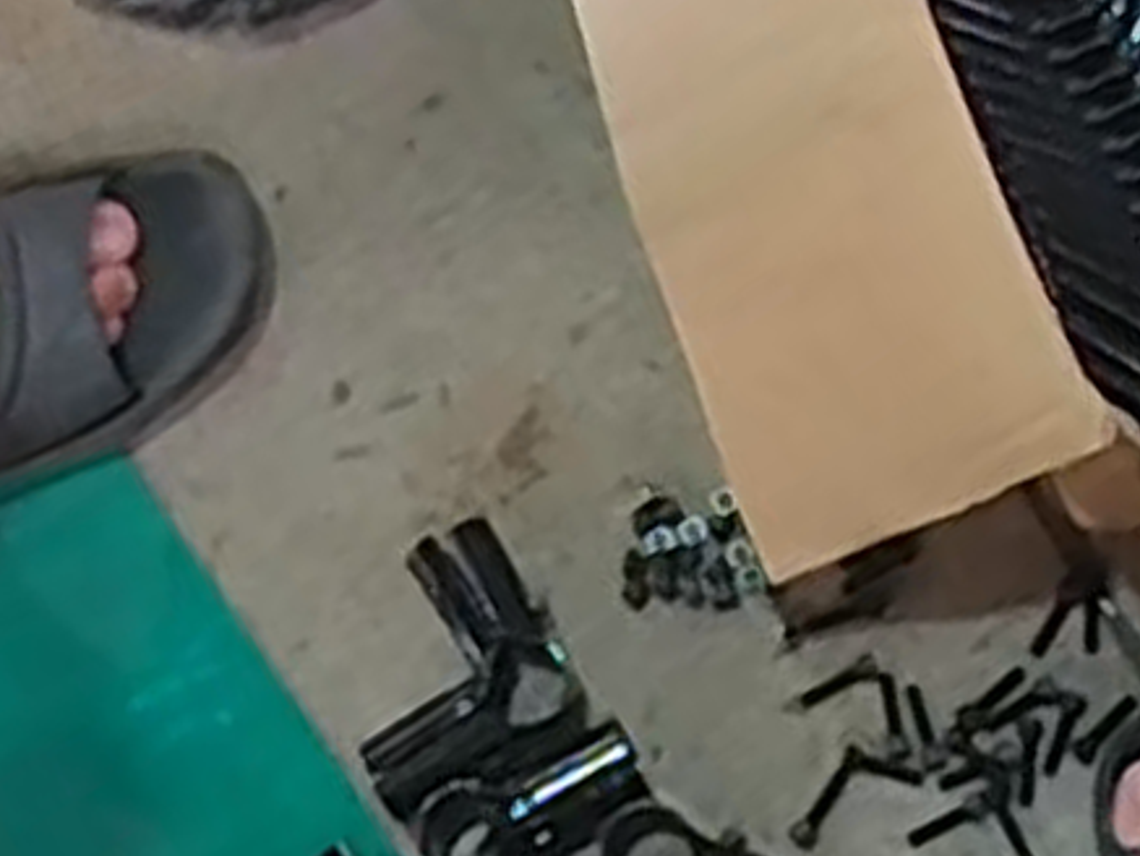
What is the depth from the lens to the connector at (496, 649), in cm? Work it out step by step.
Opposite edges: (424, 537), (536, 760)
Actual size across the view: about 9.3 cm
Size in the image = sqrt((536 - 424)^2 + (760 - 537)^2) = 250 px
Focal length: about 2010 px
Distance = focal length * actual size / size in the image = 2010 * 9.3 / 250 = 74.8 cm
